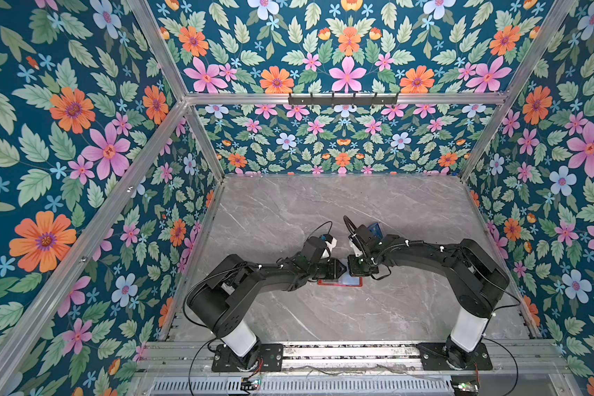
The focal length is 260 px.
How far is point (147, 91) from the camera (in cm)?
79.0
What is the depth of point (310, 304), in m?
0.86
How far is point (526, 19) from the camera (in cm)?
76.9
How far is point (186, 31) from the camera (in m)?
0.79
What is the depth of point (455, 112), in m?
1.00
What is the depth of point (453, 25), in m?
0.77
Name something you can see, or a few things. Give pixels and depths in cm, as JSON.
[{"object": "aluminium front rail", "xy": [154, 361], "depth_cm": 77.6}, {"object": "metal hook rail", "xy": [375, 101], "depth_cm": 93.5}]
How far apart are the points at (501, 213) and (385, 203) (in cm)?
45.3
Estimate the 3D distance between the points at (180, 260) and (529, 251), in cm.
126.9
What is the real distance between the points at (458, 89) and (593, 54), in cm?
34.7
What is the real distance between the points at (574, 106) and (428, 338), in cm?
78.8
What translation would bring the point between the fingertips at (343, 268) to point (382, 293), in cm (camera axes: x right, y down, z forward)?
13.2, 7.8, -2.5
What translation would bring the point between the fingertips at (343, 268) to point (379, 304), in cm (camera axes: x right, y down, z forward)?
11.8, 10.9, -4.4
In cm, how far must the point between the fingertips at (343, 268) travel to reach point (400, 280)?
21.0
